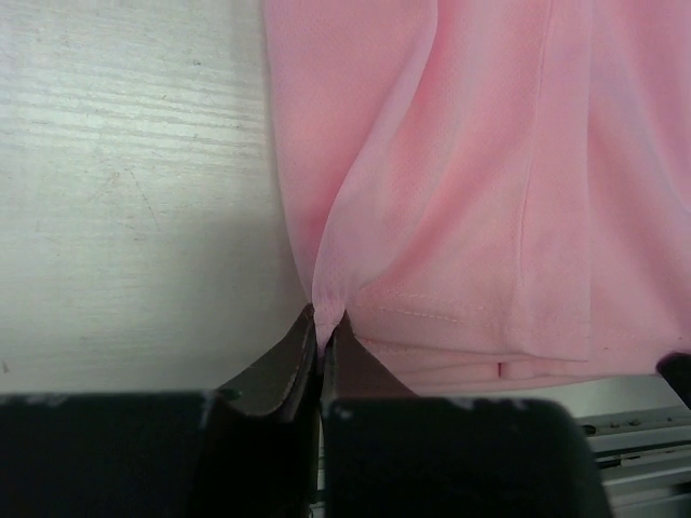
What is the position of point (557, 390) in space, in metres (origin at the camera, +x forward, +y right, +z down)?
(0.213, 0.108, 0.064)

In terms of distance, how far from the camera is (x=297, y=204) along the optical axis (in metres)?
0.14

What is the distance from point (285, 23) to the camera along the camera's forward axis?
0.470 feet

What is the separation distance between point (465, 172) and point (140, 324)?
131 mm

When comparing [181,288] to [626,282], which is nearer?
[181,288]

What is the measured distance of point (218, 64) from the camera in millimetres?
146

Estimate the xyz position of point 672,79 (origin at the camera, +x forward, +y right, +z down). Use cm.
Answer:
(18.0, 14.1, -7.9)

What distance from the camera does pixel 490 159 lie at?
6.36 inches

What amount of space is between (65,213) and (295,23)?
0.328 feet

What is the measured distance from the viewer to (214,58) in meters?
0.15

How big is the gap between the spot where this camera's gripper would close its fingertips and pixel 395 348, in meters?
0.03

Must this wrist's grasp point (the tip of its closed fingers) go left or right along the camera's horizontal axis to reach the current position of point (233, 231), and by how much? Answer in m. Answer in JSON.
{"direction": "left", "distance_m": 0.035}

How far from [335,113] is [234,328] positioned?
0.09 metres

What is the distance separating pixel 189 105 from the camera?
0.15 m

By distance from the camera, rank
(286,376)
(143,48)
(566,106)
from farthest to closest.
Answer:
(566,106) > (143,48) > (286,376)

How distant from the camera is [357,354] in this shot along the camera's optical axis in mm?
96

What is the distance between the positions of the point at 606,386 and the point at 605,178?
115mm

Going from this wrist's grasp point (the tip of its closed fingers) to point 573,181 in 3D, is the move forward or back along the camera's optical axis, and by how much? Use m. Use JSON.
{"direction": "forward", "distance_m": 0.025}

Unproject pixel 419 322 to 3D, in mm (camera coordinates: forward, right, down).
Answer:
(160, 29, 22)

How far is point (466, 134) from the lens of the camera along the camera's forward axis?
15.6cm

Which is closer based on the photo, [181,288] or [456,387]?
[181,288]

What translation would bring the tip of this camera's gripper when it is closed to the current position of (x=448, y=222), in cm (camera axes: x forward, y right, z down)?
(0.8, 4.4, -3.2)

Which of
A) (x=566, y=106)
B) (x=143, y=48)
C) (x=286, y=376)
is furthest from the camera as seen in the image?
(x=566, y=106)

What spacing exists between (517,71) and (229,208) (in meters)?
0.12

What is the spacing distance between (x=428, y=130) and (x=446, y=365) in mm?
92

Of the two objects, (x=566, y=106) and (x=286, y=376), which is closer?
(x=286, y=376)

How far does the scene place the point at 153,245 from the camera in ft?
0.49
